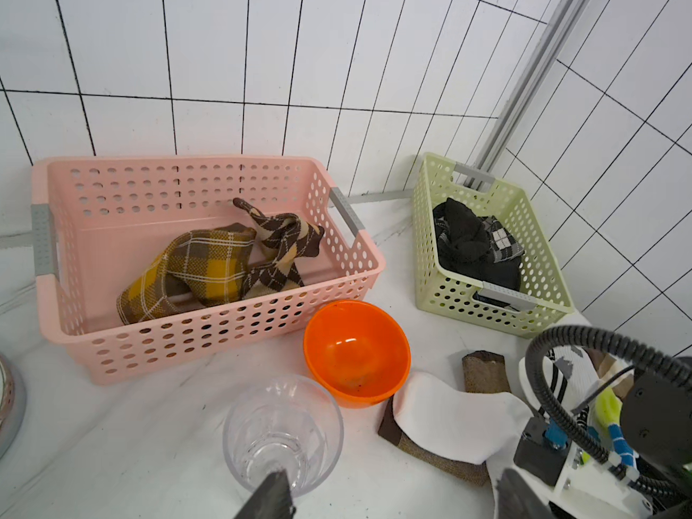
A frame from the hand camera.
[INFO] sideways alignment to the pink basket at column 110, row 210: left by 30.4 cm
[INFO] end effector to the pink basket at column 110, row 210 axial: 33.0 cm
